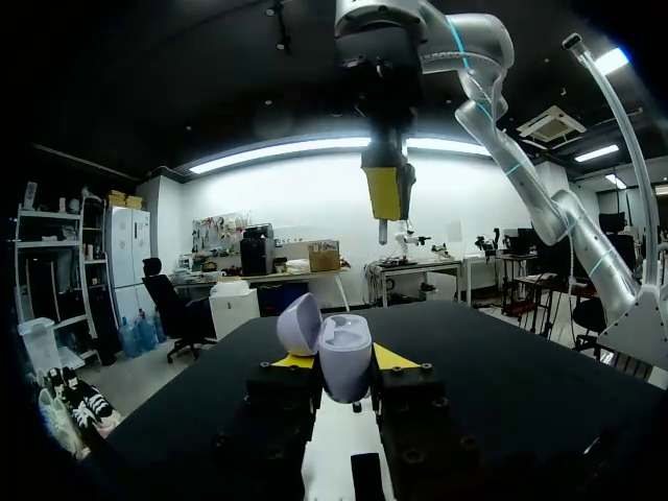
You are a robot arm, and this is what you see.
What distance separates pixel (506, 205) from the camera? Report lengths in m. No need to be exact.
The depth is 3.17m.
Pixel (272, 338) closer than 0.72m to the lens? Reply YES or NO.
YES
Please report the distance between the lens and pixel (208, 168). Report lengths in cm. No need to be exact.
Pixel (208, 168) sits about 263cm away.
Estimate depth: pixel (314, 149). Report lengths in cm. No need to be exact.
Around 303cm.
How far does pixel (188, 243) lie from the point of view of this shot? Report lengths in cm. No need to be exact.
The camera is 304cm from pixel (188, 243).
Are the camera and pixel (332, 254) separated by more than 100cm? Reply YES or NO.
YES
